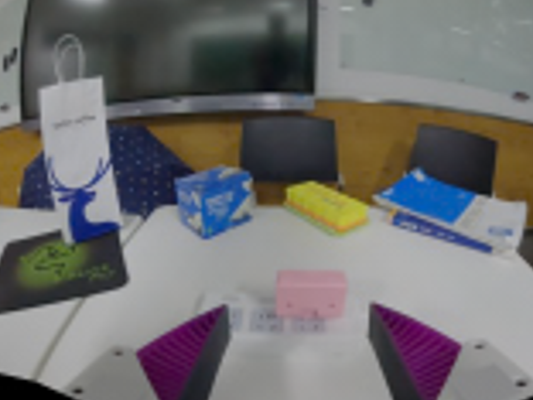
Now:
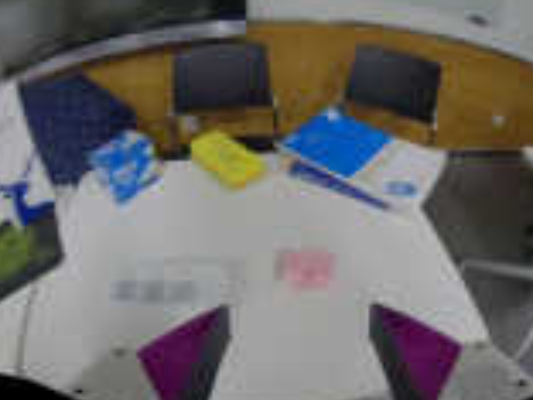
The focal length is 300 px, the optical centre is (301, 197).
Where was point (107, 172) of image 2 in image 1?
[200, 198]
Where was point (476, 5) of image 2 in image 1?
[516, 80]
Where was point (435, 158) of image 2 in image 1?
[519, 209]
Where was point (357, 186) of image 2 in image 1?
[460, 231]
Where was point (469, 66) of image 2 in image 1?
[515, 143]
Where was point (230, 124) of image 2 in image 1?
hidden
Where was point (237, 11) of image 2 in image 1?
[306, 86]
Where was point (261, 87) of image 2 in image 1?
[328, 162]
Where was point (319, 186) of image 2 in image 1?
[421, 234]
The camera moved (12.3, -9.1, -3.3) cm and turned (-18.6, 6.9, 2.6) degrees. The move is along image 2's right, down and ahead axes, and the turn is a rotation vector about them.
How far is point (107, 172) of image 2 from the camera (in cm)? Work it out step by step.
Same point in image 1: (200, 198)
Lens distortion: too large to triangulate
Depth by eye ≈ 44.5 cm
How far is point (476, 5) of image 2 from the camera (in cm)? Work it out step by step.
Same point in image 1: (516, 80)
Lens distortion: too large to triangulate
Depth by eye ≈ 131.0 cm
